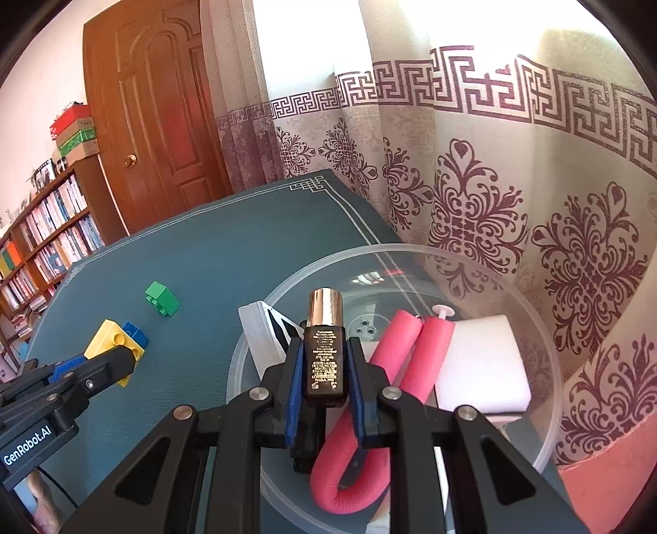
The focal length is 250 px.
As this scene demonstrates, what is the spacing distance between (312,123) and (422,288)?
17.63 inches

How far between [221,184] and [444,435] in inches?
56.47

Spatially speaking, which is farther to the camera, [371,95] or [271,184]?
[271,184]

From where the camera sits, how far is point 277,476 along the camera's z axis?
0.10 metres

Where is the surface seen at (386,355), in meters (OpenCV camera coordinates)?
(0.028, 0.034, 0.108)

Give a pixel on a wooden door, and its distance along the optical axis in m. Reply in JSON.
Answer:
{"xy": [164, 123], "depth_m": 0.918}

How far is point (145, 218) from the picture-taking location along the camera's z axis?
115.4 cm

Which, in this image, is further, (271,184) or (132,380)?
(271,184)

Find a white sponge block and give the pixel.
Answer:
(480, 362)

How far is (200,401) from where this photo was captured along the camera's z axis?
0.557 ft

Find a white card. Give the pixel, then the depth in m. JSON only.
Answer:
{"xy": [263, 333], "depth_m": 0.141}

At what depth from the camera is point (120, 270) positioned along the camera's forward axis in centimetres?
36.5

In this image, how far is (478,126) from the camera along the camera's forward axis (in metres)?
0.12

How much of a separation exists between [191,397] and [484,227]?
0.27 metres

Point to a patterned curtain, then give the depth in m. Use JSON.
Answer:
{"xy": [472, 185], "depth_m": 0.151}

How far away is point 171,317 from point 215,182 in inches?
47.15

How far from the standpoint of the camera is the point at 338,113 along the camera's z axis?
17.36 inches

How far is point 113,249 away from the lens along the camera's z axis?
1.509ft

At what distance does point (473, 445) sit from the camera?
5.1 cm

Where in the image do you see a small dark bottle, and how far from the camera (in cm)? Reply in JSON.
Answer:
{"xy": [324, 353], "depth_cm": 11.0}

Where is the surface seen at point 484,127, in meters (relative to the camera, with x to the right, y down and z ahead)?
(0.102, -0.098, 0.114)

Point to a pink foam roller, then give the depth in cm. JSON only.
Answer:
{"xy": [405, 349], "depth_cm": 10.6}

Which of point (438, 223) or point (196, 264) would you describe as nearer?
point (438, 223)
